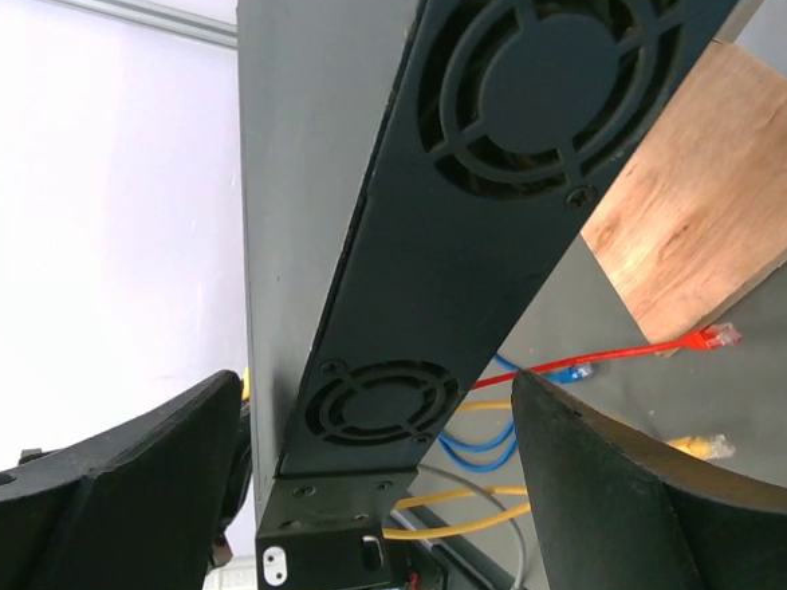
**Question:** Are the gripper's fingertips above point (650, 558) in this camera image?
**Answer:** Yes.

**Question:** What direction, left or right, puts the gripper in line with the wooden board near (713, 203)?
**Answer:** Right, as far as I can tell.

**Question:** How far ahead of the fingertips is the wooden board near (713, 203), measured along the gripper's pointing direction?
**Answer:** 19.2 cm or so.

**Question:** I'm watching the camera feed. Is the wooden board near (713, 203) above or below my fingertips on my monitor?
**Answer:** The wooden board near (713, 203) appears above the fingertips in the picture.

